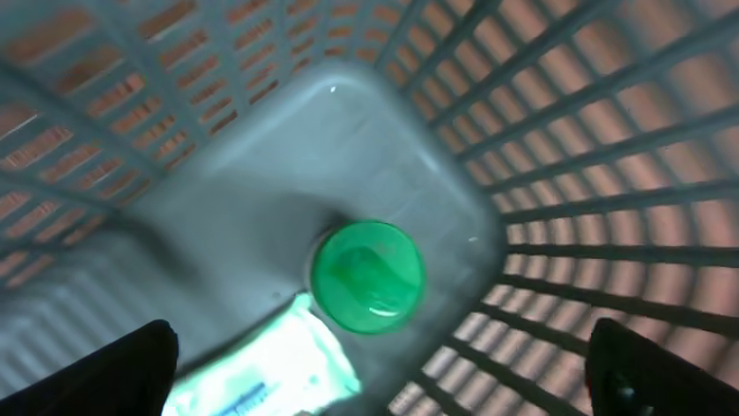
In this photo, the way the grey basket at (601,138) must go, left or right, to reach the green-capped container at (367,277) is left.
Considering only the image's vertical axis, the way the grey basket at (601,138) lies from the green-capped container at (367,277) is up.
